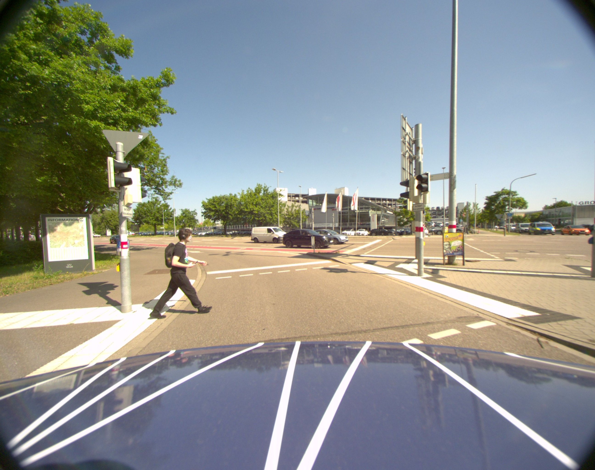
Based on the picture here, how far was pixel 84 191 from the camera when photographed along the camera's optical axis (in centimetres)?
1159

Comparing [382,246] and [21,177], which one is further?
[382,246]

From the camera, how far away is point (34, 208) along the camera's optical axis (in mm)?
19167

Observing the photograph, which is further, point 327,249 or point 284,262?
point 327,249

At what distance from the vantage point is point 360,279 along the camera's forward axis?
23.4 ft

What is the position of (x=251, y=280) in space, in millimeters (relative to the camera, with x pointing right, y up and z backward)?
(-1735, -1567, -7664)

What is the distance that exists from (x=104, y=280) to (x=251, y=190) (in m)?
48.6

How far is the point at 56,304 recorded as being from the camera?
202 inches

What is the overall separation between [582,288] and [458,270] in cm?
282

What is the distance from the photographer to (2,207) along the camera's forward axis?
59.9 ft

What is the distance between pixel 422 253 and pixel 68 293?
15686 mm

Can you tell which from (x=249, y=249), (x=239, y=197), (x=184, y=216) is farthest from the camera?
(x=184, y=216)

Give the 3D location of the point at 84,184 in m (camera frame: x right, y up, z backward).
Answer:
(-11.98, 2.98, -11.69)

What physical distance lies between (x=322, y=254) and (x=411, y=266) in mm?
5667

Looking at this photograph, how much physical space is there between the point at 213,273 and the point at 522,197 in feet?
170

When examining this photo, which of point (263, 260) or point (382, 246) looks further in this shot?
point (382, 246)

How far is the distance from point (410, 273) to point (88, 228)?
503 inches

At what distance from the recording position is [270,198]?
172 ft

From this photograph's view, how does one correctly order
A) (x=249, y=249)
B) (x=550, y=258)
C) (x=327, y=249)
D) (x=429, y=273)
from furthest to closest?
(x=249, y=249), (x=327, y=249), (x=550, y=258), (x=429, y=273)

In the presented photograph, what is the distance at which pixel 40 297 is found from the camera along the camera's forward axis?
223 inches

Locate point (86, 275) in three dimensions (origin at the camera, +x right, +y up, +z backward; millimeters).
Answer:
(-8431, -1527, -8307)

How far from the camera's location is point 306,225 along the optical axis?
6923cm

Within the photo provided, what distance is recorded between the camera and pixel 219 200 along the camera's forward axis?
53099mm
